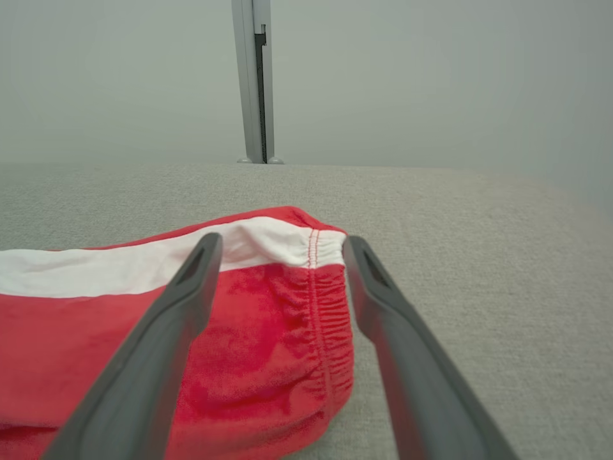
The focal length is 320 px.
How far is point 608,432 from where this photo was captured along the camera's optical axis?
0.508 feet

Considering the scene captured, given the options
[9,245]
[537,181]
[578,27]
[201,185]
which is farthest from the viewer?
[578,27]

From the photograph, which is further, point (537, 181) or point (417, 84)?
point (417, 84)

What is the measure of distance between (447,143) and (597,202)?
0.369 m

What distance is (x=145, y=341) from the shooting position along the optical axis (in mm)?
65

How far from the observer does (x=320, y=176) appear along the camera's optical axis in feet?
1.200

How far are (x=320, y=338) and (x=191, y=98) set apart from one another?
0.624 m

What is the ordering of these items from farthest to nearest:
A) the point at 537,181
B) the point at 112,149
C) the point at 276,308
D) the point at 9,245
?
the point at 112,149, the point at 537,181, the point at 9,245, the point at 276,308

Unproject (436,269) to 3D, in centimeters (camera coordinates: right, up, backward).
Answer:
(9.6, -3.0, -23.9)

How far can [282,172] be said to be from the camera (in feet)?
1.234

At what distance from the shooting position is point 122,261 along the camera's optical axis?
182 millimetres

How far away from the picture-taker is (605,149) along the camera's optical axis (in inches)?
24.78

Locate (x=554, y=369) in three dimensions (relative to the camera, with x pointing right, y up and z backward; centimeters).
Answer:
(14.0, -7.9, -18.0)

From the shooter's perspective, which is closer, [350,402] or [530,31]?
[350,402]

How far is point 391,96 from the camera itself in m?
0.605

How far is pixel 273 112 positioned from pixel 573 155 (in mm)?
613

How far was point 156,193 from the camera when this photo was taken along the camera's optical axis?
0.316m

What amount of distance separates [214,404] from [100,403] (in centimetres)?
8.8

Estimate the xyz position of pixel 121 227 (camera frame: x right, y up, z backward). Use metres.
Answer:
(-0.165, 0.003, -0.265)

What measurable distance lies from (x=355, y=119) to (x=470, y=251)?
1.468 feet

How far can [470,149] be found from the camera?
65.5 centimetres

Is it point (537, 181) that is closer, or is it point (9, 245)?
point (9, 245)

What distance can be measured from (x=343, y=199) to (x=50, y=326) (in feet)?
0.834
